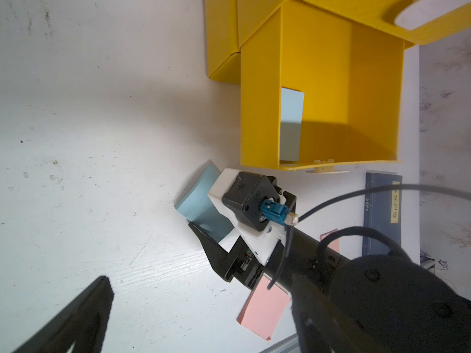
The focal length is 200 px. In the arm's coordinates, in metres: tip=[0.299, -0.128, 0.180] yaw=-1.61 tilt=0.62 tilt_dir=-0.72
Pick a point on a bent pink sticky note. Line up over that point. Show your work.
Bent pink sticky note: pixel (265, 304)
Going straight down, the gripper lands at: (150, 216)
Offset right in the image ~ 0.186 m
Offset up in the image ~ -0.154 m
Image right, in the arm's axes = (cos(yaw), sin(yaw)) = (cos(-1.61), sin(-1.61)) = (-0.039, -0.999)
Image up, in the arm's axes = (-sin(yaw), cos(yaw)) = (0.999, -0.039)
Move = offset right * image right + offset up * image up = 0.186 * (-0.039, -0.999) + (-0.154) * (0.999, -0.039) = (-0.161, -0.180) m
Target = tip + move = (0.299, -0.128) + (-0.161, -0.180) = (0.138, -0.308) m
Distance to move = sqrt((-0.161)**2 + (-0.180)**2) = 0.241 m
Already lined up (within 0.02 m)? 0.241 >= 0.02, so no
